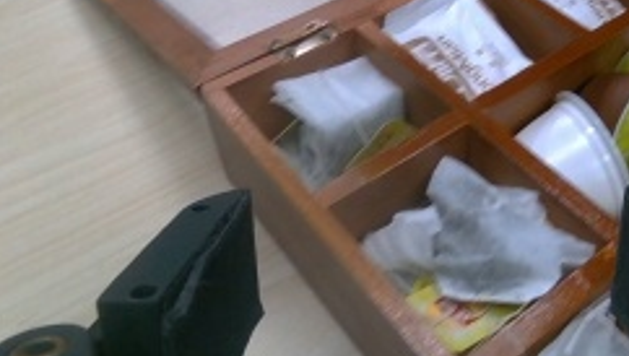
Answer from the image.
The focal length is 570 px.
the spot at (435, 131)/the tea bag at pixel (487, 232) farther from lens - The spot at (435, 131).
distance camera to the spot at (266, 37) - 217mm.
lens-to-spot at (453, 27) distance - 224mm.
more distant of the spot at (274, 154) / the spot at (396, 84) - The spot at (396, 84).
camera-to-spot at (437, 167) distance - 179mm.
estimated depth of the spot at (432, 188) - 175mm.
the spot at (435, 131) to the tea bag at pixel (487, 232) straight line - 39mm.
